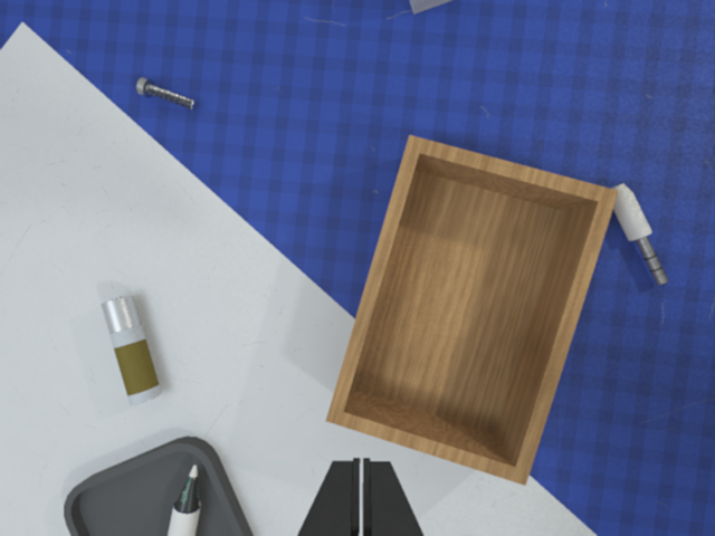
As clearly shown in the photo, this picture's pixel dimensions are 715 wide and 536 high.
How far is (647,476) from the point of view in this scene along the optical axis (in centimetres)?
24.1

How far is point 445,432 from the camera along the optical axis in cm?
22.4

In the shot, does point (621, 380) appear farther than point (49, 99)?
No

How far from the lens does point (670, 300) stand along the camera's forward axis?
0.783 ft

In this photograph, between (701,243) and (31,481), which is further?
(31,481)

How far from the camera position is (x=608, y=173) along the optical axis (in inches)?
9.45

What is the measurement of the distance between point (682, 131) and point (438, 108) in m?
0.141

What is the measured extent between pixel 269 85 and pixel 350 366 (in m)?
0.179

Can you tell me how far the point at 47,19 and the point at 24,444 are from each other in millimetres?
281

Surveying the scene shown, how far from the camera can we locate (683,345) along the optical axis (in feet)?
0.783

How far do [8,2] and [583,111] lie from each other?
1.222ft

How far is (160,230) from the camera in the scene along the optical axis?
262 millimetres

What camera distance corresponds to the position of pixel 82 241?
0.266 metres

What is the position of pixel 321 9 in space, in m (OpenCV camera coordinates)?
(-0.022, -0.160, 0.251)

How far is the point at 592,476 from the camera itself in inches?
9.60

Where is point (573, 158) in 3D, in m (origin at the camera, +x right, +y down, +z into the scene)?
(0.128, -0.065, 0.241)
